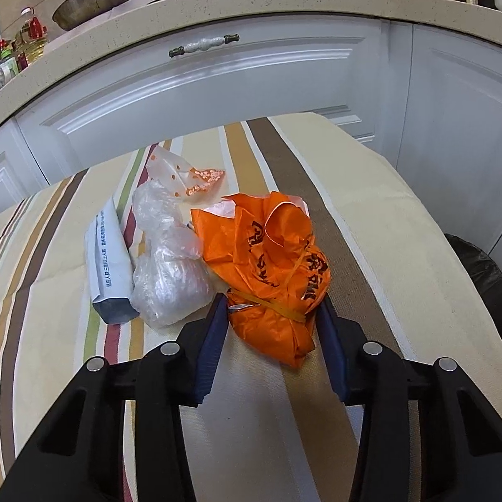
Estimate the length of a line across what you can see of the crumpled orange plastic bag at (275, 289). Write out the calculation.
Actual size ≈ 8.4 cm
Endpoints: (240, 193), (303, 364)
Apparent size = √((303 − 240)² + (364 − 193)²) = 182 px
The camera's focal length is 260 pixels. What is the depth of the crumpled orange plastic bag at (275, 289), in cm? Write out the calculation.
Distance from the camera = focal length × actual size / apparent size = 260 × 8.4 / 182 = 12.0 cm
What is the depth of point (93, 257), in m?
0.150
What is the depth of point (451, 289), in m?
0.129
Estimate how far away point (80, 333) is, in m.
0.134
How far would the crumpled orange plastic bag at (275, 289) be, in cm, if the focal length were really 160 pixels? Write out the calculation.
Distance from the camera = focal length × actual size / apparent size = 160 × 8.4 / 182 = 7.4 cm
